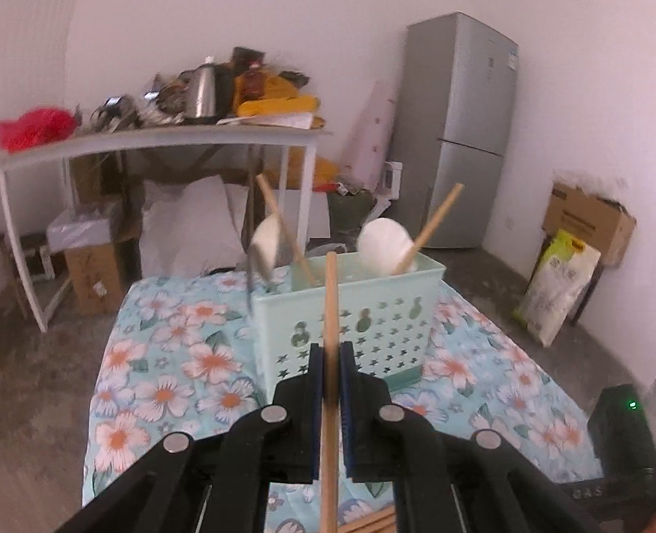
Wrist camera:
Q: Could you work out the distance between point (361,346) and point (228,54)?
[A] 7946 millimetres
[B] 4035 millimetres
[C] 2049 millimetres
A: C
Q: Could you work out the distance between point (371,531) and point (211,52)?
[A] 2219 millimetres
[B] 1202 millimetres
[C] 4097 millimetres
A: A
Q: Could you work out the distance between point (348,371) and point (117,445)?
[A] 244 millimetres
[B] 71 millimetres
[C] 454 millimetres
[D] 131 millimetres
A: A
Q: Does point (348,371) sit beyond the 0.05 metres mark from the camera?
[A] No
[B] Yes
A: B
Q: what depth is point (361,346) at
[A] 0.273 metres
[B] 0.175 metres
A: A
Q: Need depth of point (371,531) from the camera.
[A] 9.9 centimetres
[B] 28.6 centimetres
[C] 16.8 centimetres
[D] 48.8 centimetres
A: C
